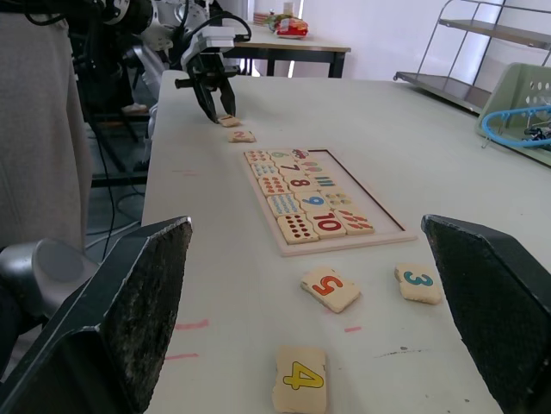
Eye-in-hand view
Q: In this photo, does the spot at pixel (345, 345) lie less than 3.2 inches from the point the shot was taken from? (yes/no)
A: No
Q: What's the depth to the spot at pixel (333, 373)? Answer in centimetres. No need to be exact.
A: About 18 centimetres
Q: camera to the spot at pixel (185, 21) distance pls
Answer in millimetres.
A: About 487 millimetres
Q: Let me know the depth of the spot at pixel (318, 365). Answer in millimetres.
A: About 182 millimetres
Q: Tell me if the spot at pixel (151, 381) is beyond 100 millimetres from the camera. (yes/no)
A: No
